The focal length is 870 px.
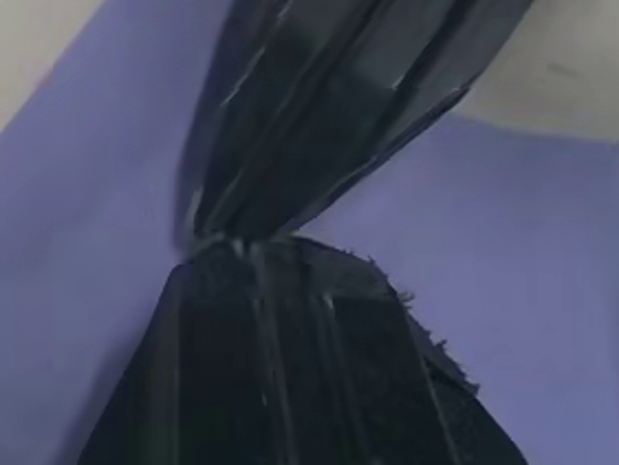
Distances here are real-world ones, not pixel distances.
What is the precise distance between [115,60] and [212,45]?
14mm

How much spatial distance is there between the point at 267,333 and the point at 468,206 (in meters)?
0.060

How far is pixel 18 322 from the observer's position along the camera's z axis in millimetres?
91

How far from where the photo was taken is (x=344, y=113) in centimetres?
10.1

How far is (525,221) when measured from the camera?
0.125 m

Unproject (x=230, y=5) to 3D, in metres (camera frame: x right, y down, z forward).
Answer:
(-0.011, -0.032, 0.120)

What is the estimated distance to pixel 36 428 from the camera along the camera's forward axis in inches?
3.37

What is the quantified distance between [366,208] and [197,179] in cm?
2.4

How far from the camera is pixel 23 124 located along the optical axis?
0.101 m

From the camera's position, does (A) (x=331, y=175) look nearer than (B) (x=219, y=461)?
No

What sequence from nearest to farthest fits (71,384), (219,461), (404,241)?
(219,461), (71,384), (404,241)

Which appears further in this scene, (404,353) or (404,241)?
(404,241)

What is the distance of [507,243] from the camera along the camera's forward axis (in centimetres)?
12.3

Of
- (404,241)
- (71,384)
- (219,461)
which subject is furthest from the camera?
(404,241)

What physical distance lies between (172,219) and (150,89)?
18 millimetres

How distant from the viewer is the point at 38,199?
99 mm

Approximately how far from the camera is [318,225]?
4.48 inches

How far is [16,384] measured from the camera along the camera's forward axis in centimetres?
8.8

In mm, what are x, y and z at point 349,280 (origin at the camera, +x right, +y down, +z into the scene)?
(3, 4, 78)

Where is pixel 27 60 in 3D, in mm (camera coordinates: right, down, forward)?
(-36, -22, 108)

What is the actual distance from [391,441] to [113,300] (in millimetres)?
43

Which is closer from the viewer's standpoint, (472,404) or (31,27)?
(472,404)

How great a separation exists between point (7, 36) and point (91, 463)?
62mm
